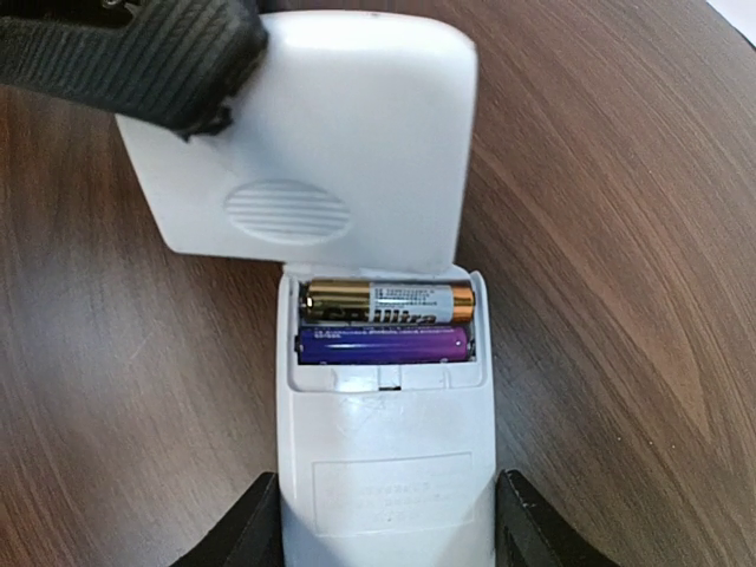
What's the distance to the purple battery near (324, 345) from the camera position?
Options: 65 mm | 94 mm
94 mm

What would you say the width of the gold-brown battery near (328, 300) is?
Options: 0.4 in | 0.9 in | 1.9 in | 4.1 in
0.4 in

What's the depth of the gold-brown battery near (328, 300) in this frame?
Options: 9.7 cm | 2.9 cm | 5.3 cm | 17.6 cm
9.7 cm

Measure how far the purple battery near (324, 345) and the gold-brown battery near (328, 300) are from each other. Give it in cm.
1.1 cm

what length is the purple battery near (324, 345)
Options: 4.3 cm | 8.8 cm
4.3 cm

